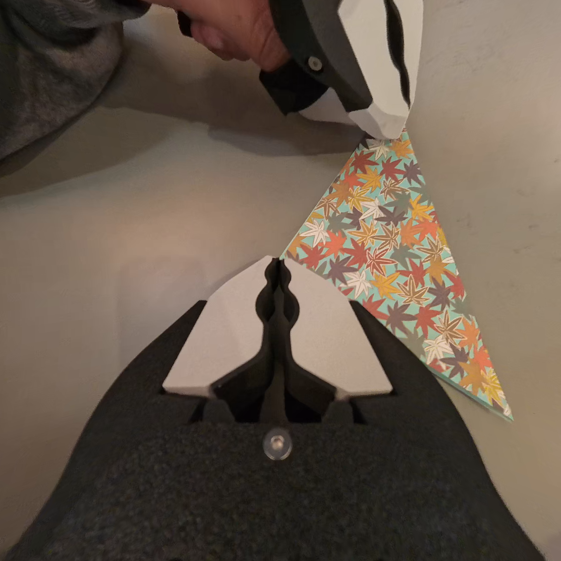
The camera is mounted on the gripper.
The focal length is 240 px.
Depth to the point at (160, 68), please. approximately 6.6 in
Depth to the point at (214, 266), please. approximately 5.7 in
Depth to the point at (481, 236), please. approximately 6.0 in
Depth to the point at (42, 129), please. approximately 5.8 in
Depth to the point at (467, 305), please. approximately 5.5 in
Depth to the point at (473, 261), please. approximately 5.9 in
